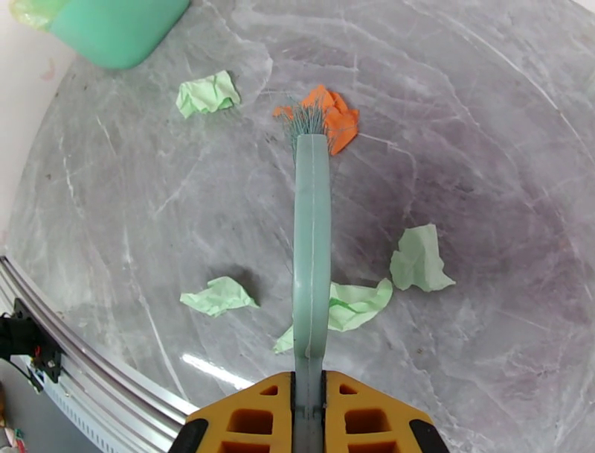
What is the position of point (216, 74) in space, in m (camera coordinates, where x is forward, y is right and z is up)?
(0.329, -0.106, 0.181)

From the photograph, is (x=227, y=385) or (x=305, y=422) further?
(x=227, y=385)

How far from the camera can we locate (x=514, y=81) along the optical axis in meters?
0.252

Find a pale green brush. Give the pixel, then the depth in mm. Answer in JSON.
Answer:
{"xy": [310, 223], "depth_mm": 79}

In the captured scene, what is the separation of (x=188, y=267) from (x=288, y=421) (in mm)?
252

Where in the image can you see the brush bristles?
(303, 118)

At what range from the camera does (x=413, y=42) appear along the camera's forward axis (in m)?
0.286

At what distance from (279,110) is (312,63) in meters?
0.068

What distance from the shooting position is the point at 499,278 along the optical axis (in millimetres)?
224

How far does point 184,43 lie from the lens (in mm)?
367

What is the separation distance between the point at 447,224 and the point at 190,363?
26.8 centimetres

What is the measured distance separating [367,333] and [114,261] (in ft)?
0.942

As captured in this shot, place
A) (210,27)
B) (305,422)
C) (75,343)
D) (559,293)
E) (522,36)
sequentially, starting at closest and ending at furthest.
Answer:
(305,422) → (559,293) → (522,36) → (75,343) → (210,27)

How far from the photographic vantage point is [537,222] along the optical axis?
8.79 inches

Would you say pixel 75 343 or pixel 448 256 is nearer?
pixel 448 256

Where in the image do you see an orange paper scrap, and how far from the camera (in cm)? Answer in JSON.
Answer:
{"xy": [335, 118], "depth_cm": 27.6}

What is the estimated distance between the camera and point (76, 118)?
404mm

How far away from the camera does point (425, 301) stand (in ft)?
0.776

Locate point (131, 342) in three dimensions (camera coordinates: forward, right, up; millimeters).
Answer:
(291, -195, -127)

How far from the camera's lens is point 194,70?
0.347 m
